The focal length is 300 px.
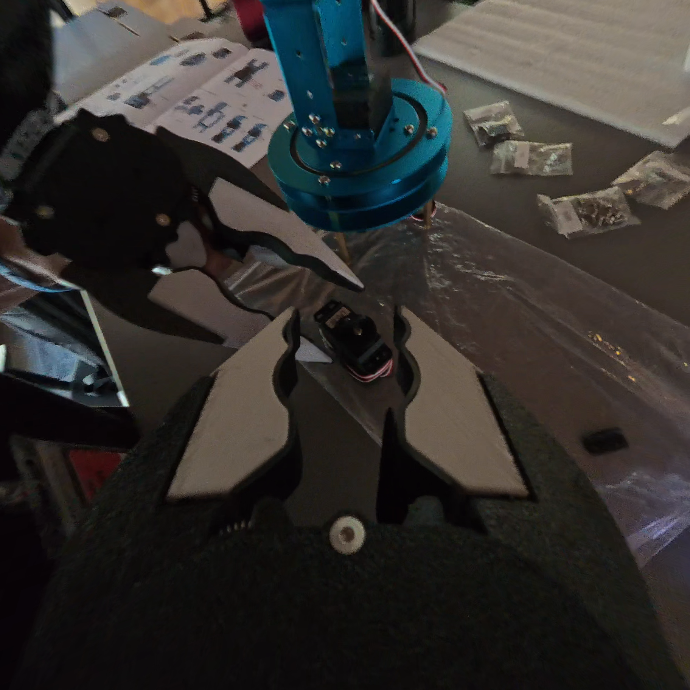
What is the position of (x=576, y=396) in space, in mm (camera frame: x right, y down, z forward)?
(132, 29, 170)

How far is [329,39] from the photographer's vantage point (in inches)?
6.99

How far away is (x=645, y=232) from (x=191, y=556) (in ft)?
0.986

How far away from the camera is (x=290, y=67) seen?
150 millimetres

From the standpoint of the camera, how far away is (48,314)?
748mm

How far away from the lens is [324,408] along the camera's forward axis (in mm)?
198

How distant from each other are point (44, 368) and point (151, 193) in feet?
5.628

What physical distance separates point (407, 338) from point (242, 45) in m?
0.598

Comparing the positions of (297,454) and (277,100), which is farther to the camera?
(277,100)

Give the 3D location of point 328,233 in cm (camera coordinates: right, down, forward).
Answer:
(-1.3, -9.7, 26.3)

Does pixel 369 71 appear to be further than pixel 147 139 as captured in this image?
Yes

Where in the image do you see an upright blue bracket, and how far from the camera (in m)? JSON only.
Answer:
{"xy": [314, 36], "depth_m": 0.135}

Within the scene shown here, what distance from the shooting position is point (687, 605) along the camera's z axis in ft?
0.418

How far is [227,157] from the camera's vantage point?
16.1 centimetres

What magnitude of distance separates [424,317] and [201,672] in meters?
0.197

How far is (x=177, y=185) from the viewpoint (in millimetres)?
150

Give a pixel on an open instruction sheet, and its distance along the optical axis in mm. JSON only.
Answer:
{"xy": [208, 95], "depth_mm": 414}

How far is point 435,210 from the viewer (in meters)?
0.247

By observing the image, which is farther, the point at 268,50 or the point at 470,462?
the point at 268,50
